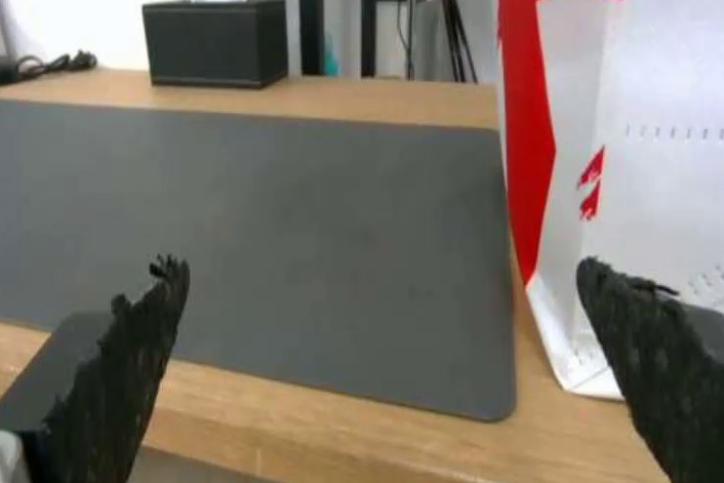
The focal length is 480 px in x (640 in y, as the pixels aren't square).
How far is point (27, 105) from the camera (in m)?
0.693
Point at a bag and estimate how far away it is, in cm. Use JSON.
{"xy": [656, 46], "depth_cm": 19.1}
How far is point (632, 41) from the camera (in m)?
0.193
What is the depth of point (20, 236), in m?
0.375
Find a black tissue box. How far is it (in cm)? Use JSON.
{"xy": [207, 44], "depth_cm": 75.4}
